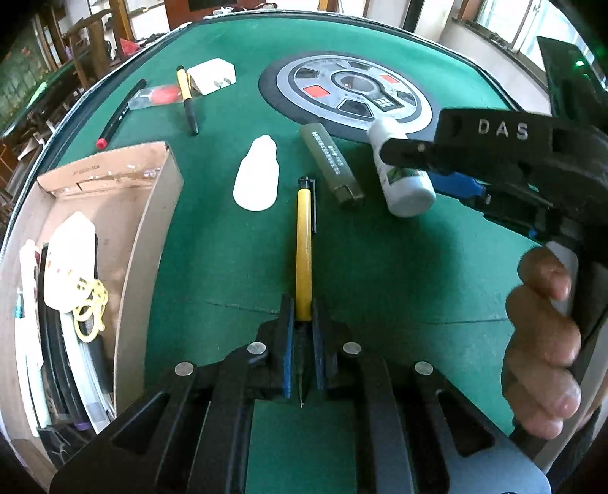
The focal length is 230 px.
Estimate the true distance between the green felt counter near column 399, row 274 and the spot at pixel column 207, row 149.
171 mm
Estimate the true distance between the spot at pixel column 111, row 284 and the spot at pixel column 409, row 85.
387 mm
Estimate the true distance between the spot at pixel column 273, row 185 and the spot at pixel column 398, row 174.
76 mm
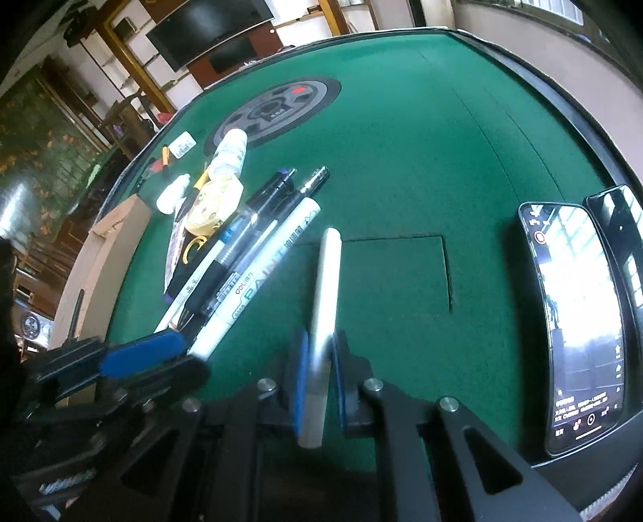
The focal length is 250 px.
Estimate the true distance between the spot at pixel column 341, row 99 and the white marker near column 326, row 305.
267 mm
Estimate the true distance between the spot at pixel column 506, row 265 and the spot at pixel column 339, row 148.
169 mm
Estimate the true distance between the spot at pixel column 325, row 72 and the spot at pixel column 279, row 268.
388 mm
